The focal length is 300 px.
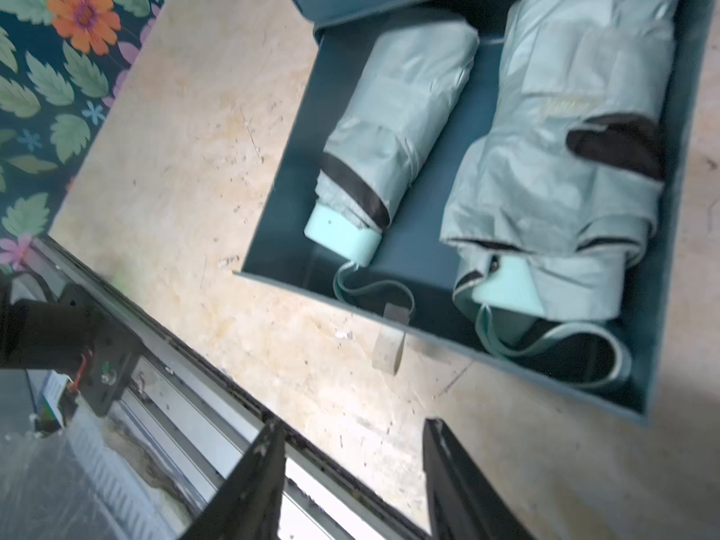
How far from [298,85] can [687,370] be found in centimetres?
32.5

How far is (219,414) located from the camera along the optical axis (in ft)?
0.745

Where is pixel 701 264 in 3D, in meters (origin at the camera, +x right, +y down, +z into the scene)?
(0.151, -0.002, 0.144)

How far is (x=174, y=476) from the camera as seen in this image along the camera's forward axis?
0.746ft

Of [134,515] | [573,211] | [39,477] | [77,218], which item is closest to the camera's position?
[573,211]

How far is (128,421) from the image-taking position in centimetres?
26.4

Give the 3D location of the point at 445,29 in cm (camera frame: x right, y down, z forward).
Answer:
(5.1, -13.7, 18.5)

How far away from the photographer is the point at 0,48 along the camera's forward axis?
414 millimetres

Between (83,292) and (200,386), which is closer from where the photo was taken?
(200,386)

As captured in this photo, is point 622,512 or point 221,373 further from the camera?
point 221,373

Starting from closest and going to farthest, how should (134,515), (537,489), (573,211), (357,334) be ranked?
(573,211) < (537,489) < (357,334) < (134,515)

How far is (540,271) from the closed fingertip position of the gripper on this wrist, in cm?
9.4

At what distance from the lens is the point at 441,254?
0.188 m

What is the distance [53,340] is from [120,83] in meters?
0.482

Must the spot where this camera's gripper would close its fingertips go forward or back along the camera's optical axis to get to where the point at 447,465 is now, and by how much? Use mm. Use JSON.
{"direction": "back", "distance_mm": 24}

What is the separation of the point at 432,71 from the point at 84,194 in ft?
1.756

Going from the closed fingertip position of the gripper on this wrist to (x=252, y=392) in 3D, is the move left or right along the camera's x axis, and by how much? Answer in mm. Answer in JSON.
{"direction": "left", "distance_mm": 75}

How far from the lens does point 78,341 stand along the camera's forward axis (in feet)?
0.966

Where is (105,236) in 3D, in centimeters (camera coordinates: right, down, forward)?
(-33.2, -4.0, 37.3)

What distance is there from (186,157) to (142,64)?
281 millimetres

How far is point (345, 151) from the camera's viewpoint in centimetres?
18.3

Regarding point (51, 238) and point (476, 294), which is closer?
point (476, 294)

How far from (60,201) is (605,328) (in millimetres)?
739

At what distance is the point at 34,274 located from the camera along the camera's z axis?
0.416m

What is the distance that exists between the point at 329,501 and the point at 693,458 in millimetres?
168

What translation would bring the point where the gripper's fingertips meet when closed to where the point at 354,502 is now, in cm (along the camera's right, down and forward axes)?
(0.1, 7.4, 7.8)

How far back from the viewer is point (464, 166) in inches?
5.73
